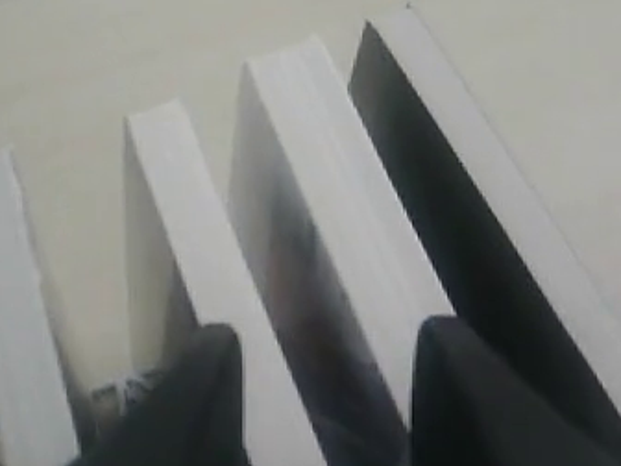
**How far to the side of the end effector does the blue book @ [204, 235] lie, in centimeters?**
left by 2.5cm

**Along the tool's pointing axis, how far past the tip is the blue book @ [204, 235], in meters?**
0.056m

